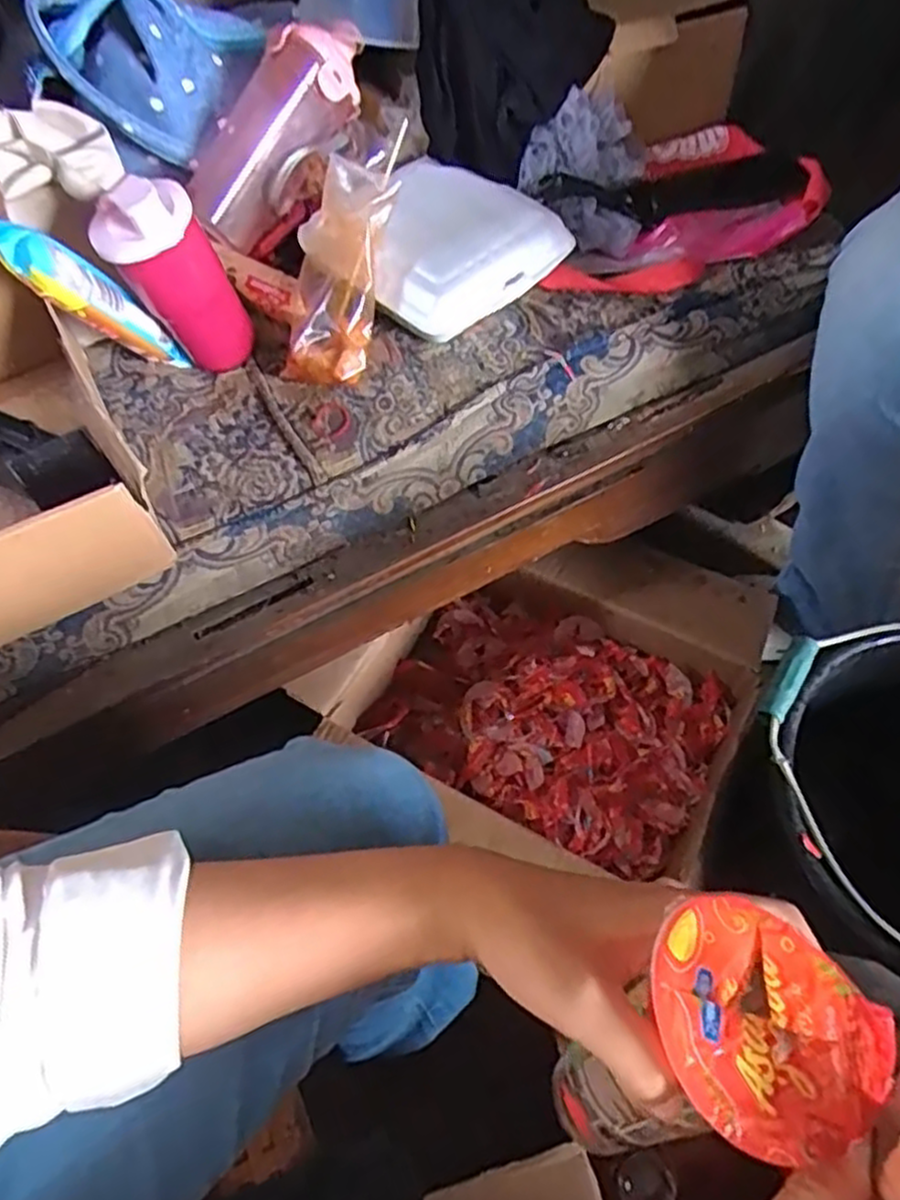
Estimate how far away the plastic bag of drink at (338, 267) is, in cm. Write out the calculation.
Edges: (401, 121), (355, 381)
Real span ≈ 21.2 cm
Span in the image = √((401 − 355)² + (381 − 121)²) = 264 px
Focal length ≈ 730 px
Distance = focal length × real span ÷ span in the image = 730 × 21.2 ÷ 264 = 58.6 cm
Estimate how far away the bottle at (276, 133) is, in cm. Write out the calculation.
Edges: (347, 23), (220, 238)
Real span ≈ 22.2 cm
Span in the image = √((347 − 220)² + (238 − 23)²) = 250 px
Distance = focal length × real span ÷ span in the image = 730 × 22.2 ÷ 250 = 64.8 cm
